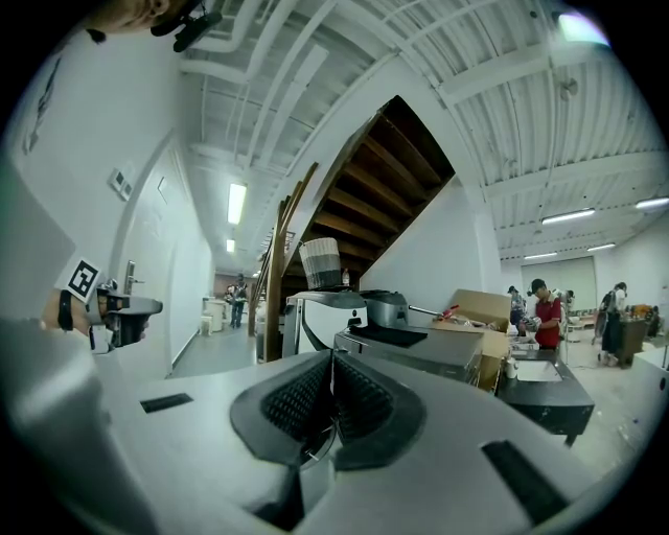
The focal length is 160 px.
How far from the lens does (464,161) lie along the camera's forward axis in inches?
46.00

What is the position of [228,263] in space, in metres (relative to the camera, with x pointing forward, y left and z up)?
(3.794, 2.856, 0.211)

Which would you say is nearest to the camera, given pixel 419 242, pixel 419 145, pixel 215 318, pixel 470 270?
pixel 419 145

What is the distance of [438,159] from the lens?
1380 millimetres

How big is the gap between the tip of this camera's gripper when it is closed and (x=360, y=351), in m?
0.59

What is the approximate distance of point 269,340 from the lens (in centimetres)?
178.4

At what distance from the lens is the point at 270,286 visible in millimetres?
1875

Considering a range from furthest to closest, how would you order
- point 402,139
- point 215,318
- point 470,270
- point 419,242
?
point 215,318
point 419,242
point 470,270
point 402,139

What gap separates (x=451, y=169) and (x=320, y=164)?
5.219 ft

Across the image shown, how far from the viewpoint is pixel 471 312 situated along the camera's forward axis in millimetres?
1227

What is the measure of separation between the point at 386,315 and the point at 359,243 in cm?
103.2

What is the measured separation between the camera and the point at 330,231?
5.911 ft

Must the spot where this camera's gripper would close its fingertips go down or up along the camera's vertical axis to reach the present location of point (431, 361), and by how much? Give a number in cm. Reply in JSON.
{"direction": "down", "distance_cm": 21.6}

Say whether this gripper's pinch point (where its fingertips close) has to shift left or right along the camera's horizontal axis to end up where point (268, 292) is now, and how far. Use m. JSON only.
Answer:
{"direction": "left", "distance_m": 0.824}

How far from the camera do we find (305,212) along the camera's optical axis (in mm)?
1581

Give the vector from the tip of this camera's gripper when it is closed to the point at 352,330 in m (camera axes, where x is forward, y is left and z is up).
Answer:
(0.714, -0.108, -0.268)

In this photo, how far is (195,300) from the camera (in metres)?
2.53

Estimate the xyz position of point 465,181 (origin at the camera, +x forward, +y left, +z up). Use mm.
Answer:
(1424, -1591, 1095)

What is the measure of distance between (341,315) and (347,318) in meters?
0.06

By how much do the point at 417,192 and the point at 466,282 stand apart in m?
1.18

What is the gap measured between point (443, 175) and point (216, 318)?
504.3 centimetres

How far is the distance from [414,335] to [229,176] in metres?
2.63

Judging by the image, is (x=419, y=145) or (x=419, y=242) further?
(x=419, y=242)

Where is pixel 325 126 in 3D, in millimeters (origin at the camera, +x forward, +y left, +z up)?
(1017, 70, 1180)

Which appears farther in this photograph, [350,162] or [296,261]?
[296,261]

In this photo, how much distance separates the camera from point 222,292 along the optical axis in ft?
12.06

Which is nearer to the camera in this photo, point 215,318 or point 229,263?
point 215,318
